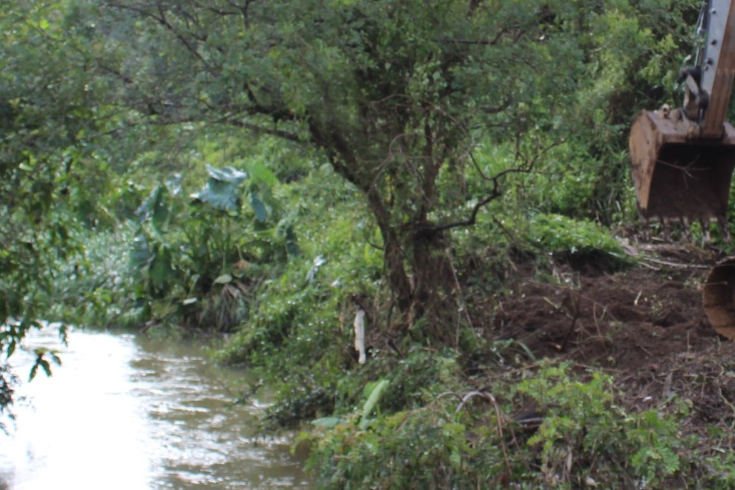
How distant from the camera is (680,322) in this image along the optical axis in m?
9.41

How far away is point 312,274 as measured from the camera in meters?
11.2

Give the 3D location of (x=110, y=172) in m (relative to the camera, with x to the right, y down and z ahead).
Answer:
(-1.54, -0.46, 7.52)

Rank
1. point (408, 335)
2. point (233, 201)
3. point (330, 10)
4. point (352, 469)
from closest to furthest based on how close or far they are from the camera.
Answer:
point (352, 469) < point (330, 10) < point (408, 335) < point (233, 201)

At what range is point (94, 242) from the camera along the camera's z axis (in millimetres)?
15573

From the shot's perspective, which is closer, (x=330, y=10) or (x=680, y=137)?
(x=330, y=10)

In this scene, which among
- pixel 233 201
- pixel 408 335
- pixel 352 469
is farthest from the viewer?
pixel 233 201

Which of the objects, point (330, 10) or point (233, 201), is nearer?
point (330, 10)

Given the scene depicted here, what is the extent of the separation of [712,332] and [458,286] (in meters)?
2.17

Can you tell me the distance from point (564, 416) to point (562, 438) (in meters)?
0.10

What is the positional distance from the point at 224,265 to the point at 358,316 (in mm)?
4916

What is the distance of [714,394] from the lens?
7081 mm

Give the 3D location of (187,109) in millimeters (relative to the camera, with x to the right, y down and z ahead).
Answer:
(-1089, -838, 7484)

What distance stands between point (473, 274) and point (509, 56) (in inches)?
109

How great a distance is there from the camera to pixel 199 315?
13031mm

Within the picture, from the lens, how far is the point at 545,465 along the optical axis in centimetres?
538

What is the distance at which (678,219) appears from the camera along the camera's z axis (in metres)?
11.5

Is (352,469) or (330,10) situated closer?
(352,469)

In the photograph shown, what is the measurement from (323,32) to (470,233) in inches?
97.4

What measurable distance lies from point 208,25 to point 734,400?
3831mm

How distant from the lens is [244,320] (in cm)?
1260

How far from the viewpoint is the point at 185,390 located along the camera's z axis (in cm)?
1038

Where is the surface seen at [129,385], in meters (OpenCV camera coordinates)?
(-1.97, 1.16, 10.56)
